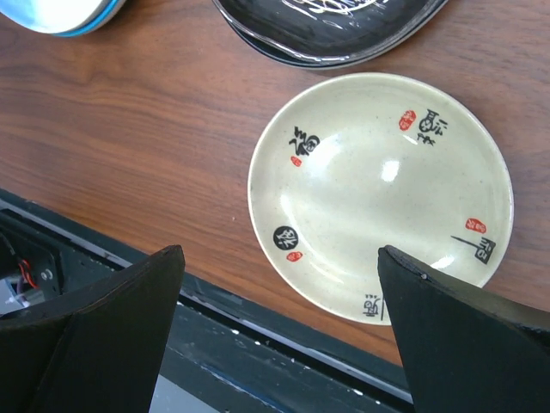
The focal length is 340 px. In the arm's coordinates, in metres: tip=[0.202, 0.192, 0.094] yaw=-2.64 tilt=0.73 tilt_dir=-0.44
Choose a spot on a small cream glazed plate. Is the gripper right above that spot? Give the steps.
Small cream glazed plate: at (371, 161)
Spot straight below the gripper: (338, 206)
Error right in the picture ≈ 0.019 m
Error up in the picture ≈ 0.031 m
Picture right, in the arm's axes = (cos(yaw), sin(yaw)) = (cos(-2.64), sin(-2.64)) = (-0.877, -0.481)
Picture up, in the arm's axes = (-sin(yaw), cos(yaw)) = (0.481, -0.877)
Move = error right · picture right + error up · picture up = 0.019 · (-0.877, -0.481) + 0.031 · (0.481, -0.877) = (-0.002, -0.036) m
Target = tip + move = (0.202, 0.192) + (-0.002, -0.036) = (0.200, 0.156) m
Distance to move = √((-0.002)² + (-0.036)²) = 0.036 m
Lined up (within 0.02 m)? 0.036 ≥ 0.02, so no
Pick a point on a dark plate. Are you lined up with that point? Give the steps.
Dark plate: at (304, 29)
Spot straight below the gripper: (338, 206)
Error right in the picture ≈ -0.016 m
Error up in the picture ≈ 0.100 m
Picture right, in the arm's axes = (cos(yaw), sin(yaw)) = (cos(-2.64), sin(-2.64)) = (-0.877, -0.481)
Picture up, in the arm's axes = (-sin(yaw), cos(yaw)) = (0.481, -0.877)
Move = error right · picture right + error up · picture up = -0.016 · (-0.877, -0.481) + 0.100 · (0.481, -0.877) = (0.062, -0.080) m
Target = tip + move = (0.202, 0.192) + (0.062, -0.080) = (0.264, 0.112) m
Distance to move = √(0.062² + (-0.080)²) = 0.101 m
Lined up (within 0.02 m)? 0.101 ≥ 0.02, so no
